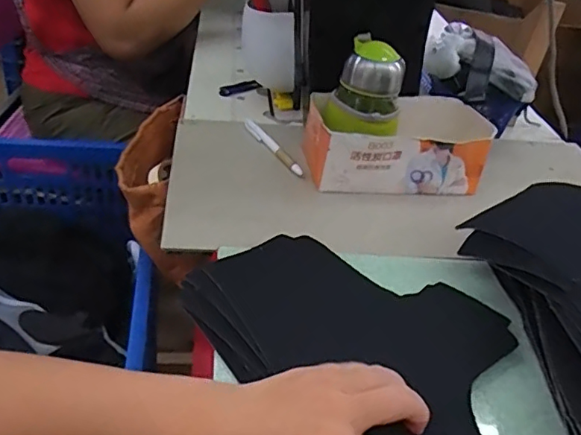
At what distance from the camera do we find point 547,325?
0.39m

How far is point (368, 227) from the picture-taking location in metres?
0.60

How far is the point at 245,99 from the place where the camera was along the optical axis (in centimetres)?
74.9

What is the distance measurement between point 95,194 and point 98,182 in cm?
3.0

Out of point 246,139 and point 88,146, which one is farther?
point 88,146

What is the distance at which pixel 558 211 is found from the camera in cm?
47.6

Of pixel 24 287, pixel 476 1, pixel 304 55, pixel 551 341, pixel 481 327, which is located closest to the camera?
pixel 551 341

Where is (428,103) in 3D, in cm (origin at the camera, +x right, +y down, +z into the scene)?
(16.1, -13.3, 62.6)

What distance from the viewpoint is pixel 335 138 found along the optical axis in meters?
0.54

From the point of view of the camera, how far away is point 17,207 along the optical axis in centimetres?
95.1

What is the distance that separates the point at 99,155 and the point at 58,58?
0.18m

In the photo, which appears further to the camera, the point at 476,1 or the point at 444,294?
the point at 476,1

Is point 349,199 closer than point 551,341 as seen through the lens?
No

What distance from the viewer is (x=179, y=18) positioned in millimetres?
845

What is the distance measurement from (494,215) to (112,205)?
0.73 metres

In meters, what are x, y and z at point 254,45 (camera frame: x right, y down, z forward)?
(-0.048, -0.232, 0.722)

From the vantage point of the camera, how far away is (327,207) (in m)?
0.57

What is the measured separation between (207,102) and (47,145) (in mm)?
338

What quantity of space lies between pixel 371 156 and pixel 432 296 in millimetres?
163

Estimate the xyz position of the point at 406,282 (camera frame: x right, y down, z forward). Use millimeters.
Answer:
(100, 56, 467)

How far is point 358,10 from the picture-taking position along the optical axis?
591 millimetres

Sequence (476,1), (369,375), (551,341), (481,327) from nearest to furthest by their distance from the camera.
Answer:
(369,375) < (551,341) < (481,327) < (476,1)

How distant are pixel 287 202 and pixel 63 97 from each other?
1.932 ft
